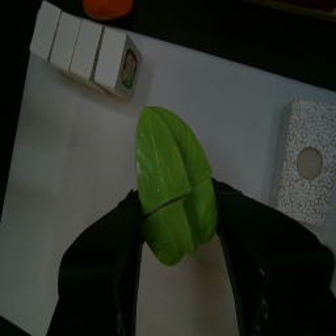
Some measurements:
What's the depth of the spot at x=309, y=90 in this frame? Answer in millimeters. ~176 mm
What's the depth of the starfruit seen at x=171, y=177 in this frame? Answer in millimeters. ~105 mm
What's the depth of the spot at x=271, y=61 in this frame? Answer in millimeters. ~182 mm
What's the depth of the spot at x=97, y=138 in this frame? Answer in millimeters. ~221 mm
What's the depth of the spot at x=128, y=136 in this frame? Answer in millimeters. ~213 mm
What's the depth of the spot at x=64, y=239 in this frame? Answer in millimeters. ~231 mm
